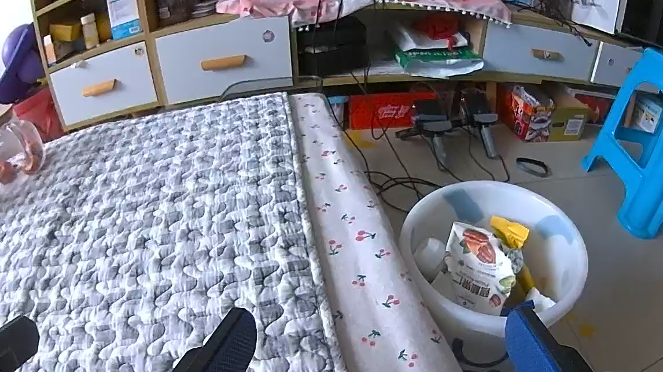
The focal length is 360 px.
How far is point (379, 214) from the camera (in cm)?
33.3
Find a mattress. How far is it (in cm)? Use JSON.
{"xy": [379, 282], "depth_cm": 27.4}
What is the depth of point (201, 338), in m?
0.223
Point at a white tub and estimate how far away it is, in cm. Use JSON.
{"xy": [564, 265], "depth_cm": 34.1}
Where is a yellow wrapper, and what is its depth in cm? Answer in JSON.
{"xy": [509, 230], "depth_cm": 35.8}
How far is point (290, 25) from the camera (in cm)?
77.4
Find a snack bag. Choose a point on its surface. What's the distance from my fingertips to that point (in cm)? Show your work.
Where the fingertips would meet: pixel (384, 314), depth ≈ 12.9 cm
Snack bag: pixel (475, 265), depth ≈ 33.7 cm
Forward = object depth - fingertip depth = 33.7 - 12.9 = 20.8 cm
Right of the fingertips ≈ 9.0 cm
Down from the fingertips ≈ 1.2 cm
Straight-line distance = √(forward² + right² + down²) = √(20.8² + 9.0² + 1.2²) = 22.7 cm
